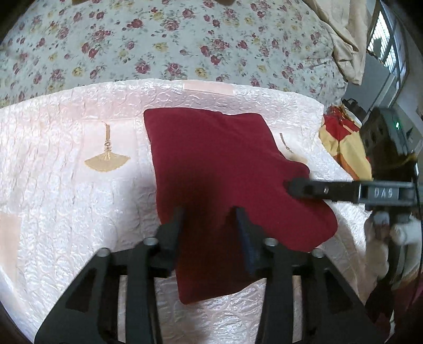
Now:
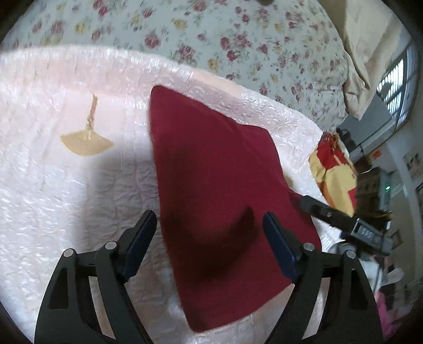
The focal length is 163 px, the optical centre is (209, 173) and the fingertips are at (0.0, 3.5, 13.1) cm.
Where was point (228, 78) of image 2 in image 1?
[218, 80]
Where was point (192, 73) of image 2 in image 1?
[184, 85]
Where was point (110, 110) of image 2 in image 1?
[123, 132]
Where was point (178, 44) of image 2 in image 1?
[165, 64]
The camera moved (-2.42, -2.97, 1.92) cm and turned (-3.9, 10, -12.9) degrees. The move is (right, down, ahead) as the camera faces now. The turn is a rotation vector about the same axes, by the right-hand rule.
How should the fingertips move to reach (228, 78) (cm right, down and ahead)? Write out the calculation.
In image 1: (218, 80)
Lens distortion: too large to triangulate
Estimated depth ≈ 27.9 cm
Right of the camera ≈ 3.7 cm
Down from the camera ≈ -18.6 cm
Offset = (right, down, depth) - fingertips = (3.7, -18.6, 27.9) - (0.0, 3.5, 13.1) = (3.7, -22.1, 14.8) cm
Between the fingers? no
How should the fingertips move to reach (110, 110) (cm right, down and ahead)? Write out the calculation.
In image 1: (123, 132)
Lens distortion: too large to triangulate
Estimated depth ≈ 19.4 cm
Right of the camera ≈ -14.5 cm
Down from the camera ≈ -9.3 cm
Offset = (right, down, depth) - fingertips = (-14.5, -9.3, 19.4) - (0.0, 3.5, 13.1) = (-14.5, -12.8, 6.3) cm
Between the fingers? no
